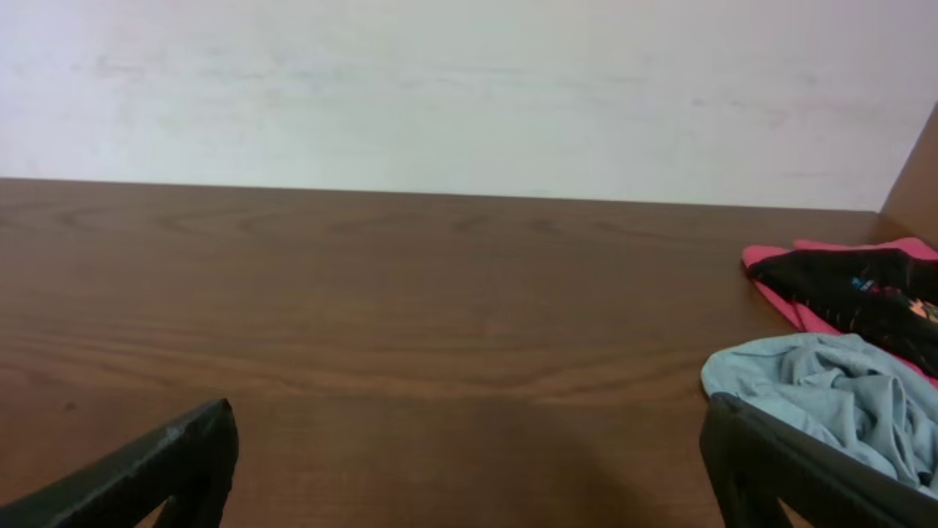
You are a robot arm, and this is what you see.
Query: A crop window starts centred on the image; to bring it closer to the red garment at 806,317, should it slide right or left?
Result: right
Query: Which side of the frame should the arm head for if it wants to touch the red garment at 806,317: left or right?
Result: right
